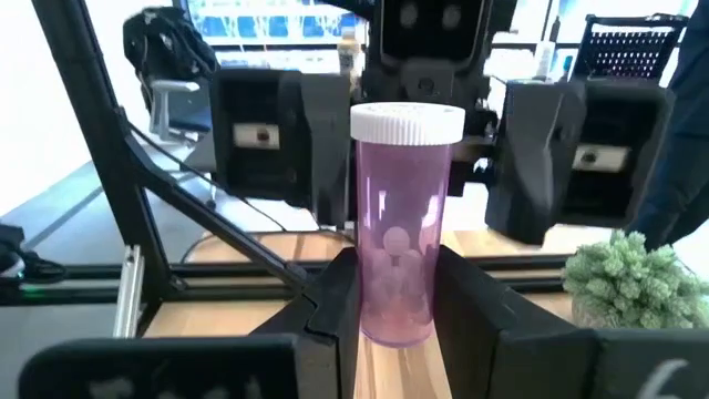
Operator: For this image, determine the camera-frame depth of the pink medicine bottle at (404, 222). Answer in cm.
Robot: ~8.6 cm
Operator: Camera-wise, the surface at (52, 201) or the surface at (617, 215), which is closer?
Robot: the surface at (617, 215)
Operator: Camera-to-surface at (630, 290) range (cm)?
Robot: ~41.0 cm
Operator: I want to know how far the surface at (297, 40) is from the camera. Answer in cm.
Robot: ~336.7 cm
